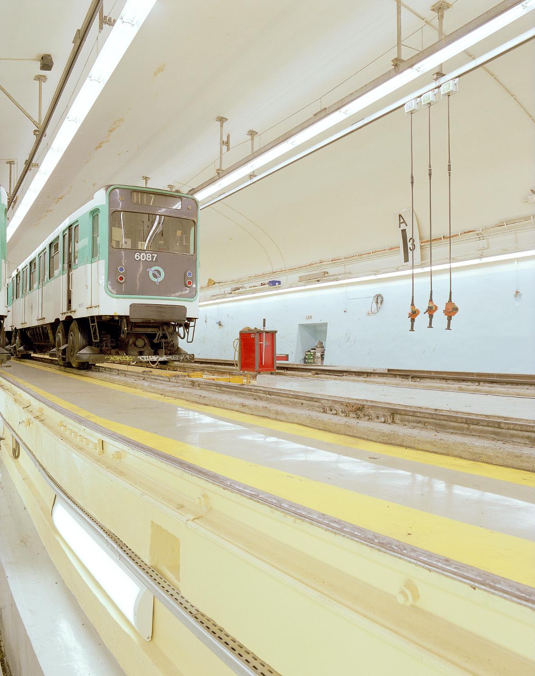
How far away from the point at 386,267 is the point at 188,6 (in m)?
6.65

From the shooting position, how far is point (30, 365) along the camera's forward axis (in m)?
9.88

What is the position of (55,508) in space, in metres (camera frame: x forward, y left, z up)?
(2.96, 1.39, -1.11)

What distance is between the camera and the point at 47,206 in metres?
12.9

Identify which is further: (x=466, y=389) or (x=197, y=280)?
(x=197, y=280)

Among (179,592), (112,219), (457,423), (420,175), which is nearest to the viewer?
(179,592)

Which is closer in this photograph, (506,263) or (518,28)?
(518,28)

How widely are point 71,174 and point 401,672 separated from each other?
39.6 ft

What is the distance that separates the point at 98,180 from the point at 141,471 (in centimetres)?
1103

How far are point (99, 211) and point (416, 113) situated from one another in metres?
5.43

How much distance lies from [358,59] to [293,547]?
278 inches

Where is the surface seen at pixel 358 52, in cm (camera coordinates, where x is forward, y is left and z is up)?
(636, -127, 401)

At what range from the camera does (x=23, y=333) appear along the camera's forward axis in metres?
13.5

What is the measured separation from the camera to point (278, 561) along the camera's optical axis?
4.02ft

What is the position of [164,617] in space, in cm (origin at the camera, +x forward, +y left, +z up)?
(165, 38, -101)

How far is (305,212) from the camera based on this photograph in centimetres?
1089

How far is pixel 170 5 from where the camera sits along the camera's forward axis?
5.75 m

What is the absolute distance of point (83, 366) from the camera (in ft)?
26.1

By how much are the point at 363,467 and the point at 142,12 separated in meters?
4.17

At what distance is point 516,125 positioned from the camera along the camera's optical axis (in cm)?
698

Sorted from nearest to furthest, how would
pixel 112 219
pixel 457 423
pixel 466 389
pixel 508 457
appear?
pixel 508 457 → pixel 457 423 → pixel 466 389 → pixel 112 219

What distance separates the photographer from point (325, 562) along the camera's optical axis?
1.15 meters

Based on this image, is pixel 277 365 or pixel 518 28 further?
pixel 277 365
